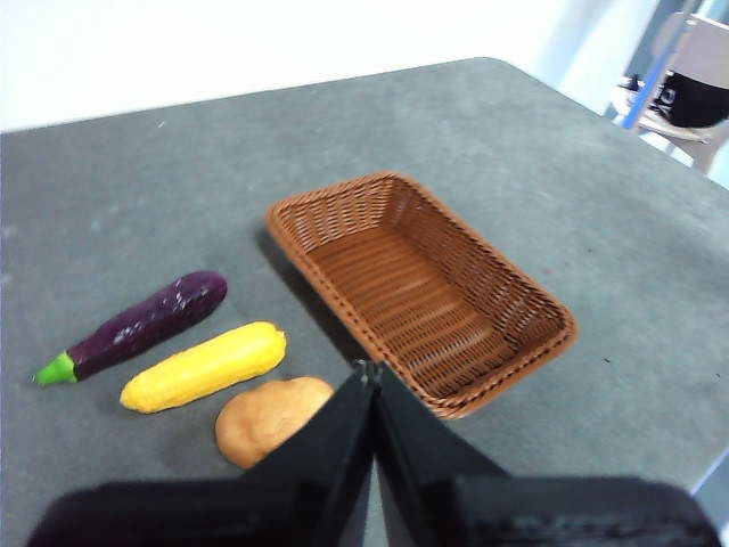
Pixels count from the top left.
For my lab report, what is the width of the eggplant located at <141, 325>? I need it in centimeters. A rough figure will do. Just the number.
4
